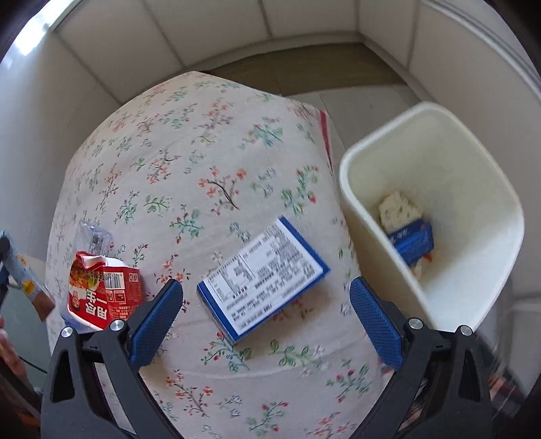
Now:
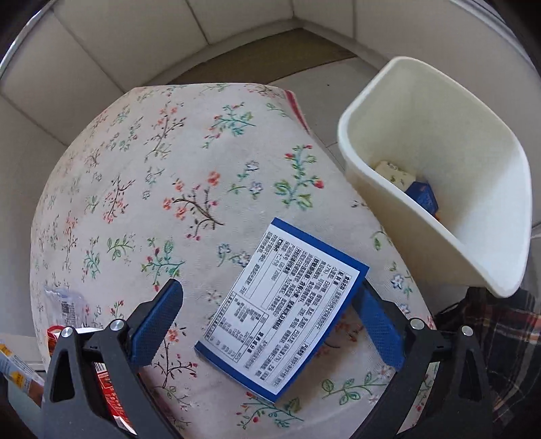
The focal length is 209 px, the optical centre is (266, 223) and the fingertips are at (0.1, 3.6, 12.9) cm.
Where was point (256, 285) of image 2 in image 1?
[254, 254]
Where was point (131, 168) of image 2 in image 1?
[178, 145]
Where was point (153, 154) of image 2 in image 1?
[199, 140]
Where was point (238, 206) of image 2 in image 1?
[253, 199]
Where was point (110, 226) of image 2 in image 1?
[151, 186]
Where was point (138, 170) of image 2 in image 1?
[184, 148]
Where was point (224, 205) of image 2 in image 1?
[243, 195]
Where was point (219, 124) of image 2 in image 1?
[255, 132]
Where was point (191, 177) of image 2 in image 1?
[225, 168]
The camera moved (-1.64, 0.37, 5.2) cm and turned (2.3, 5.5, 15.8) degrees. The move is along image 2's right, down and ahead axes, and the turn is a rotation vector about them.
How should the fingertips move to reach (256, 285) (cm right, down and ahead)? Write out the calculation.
In image 1: (254, 254)
Lens distortion: small
With the camera's turn undone = (254, 254) rotated by (-2.3, -5.5, -15.8) degrees = (244, 268)
Parallax in y = 268 - 285 = -17 px
Pixels from centre = 268 - 223 = 45 px
Depth = (focal length * move down - pixels from centre * move ahead) / parallax = (209 * 0.37 - 45 * 5.2) / (-17) = (77.33 - 234) / (-17) = -156.67 / (-17) = 9.2 cm
Right of the camera = (x - centre x) * depth / focal length = (256 - 266) * 9.2 / 209 = -0.4 cm
Down from the camera = (y - centre y) * depth / focal length = (285 - 223) * 9.2 / 209 = 2.7 cm
From the fingertips = (right, down, depth) - fingertips = (-0.4, 2.7, 9.2) - (0.1, 3.6, 12.9) = (-0.5, -0.9, -3.7) cm
Would closing now pinch that exact spot? maybe
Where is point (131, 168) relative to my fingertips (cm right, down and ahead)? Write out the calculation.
In image 1: (178, 145)
Lens distortion: too large to triangulate
Depth by eye ~ 18.1 cm
Right of the camera ~ -14.3 cm
Down from the camera ~ -5.8 cm
From the fingertips = (right, down, depth) - fingertips = (-14.3, -5.8, 18.1) - (0.1, 3.6, 12.9) = (-14.4, -9.4, 5.2) cm
Would closing now pinch that exact spot? no
